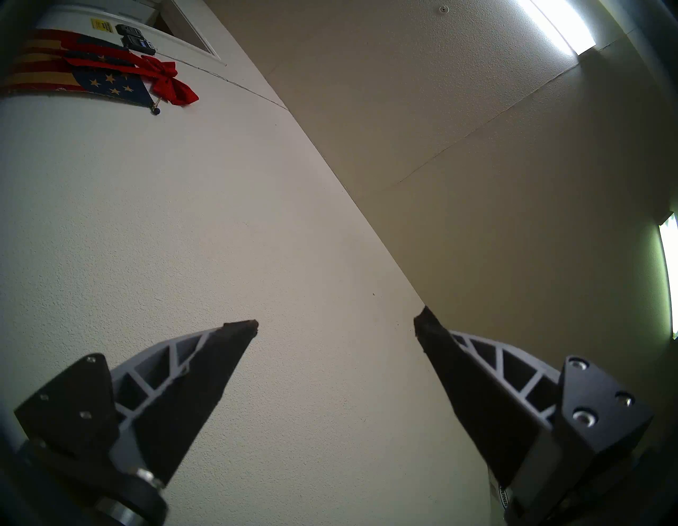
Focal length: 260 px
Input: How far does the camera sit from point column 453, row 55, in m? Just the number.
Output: 1.46
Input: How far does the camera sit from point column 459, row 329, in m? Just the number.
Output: 1.90
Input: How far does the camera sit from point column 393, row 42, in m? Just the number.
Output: 1.55
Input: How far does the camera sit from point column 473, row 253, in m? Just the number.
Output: 1.74
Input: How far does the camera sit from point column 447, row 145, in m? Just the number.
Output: 1.62
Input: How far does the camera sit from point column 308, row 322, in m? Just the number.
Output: 0.75
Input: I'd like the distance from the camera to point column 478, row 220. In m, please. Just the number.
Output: 1.68
